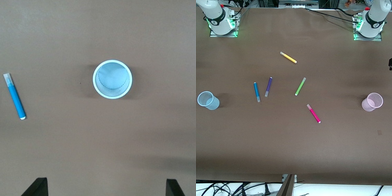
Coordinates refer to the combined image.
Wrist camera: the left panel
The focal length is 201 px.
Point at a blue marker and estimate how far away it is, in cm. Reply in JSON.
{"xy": [15, 96], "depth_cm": 55.3}
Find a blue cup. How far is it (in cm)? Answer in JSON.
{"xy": [112, 78], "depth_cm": 55.6}
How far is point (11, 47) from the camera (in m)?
0.525
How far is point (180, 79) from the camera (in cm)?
56.6
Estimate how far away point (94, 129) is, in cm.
59.7
